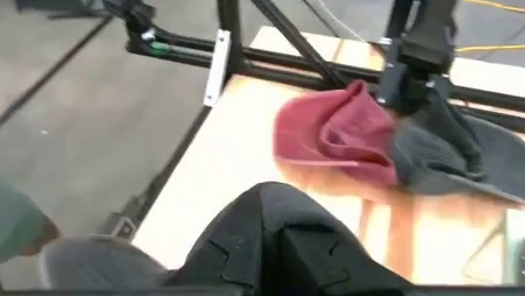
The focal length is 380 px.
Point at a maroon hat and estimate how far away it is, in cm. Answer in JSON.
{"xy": [333, 124], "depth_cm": 66.8}
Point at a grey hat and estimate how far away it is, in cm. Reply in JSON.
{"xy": [458, 154], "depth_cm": 62.2}
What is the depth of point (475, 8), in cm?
237.7
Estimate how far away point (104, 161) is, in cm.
182.3
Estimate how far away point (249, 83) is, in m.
0.81
